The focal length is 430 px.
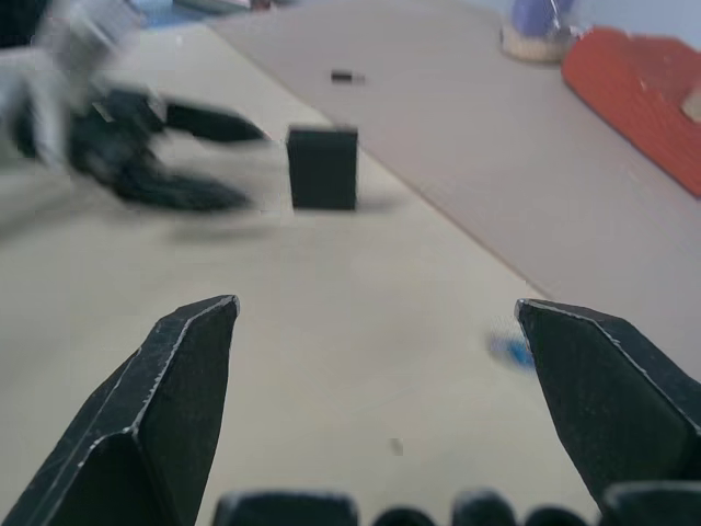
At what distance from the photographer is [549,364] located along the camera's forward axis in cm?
8.8

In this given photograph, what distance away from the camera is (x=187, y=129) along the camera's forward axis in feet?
0.97

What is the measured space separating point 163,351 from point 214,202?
0.694ft

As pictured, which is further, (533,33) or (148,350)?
(533,33)

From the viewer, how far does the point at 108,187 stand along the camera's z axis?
0.26 meters

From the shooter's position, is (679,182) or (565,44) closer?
(679,182)

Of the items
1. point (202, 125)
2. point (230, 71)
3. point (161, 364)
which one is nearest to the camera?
point (161, 364)

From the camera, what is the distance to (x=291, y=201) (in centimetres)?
29.2

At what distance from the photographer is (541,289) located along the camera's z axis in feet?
0.84

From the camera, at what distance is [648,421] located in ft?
0.20

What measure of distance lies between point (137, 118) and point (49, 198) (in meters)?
0.10

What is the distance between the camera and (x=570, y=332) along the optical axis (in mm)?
81

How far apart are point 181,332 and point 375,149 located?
1.018ft

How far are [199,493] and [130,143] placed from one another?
0.775ft

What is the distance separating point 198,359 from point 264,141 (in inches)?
10.20

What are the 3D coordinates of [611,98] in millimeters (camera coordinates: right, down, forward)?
(252, -157, 405)

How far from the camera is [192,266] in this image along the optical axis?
0.25 meters

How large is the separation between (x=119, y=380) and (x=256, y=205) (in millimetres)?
243

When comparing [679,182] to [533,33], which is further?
[533,33]

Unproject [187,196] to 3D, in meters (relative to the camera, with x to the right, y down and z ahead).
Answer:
(-0.095, -0.041, 0.261)

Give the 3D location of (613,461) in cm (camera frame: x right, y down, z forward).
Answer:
(4.3, 3.2, 6.8)

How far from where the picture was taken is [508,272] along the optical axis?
0.27m

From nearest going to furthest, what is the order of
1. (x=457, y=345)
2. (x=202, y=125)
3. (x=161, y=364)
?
(x=161, y=364) → (x=457, y=345) → (x=202, y=125)
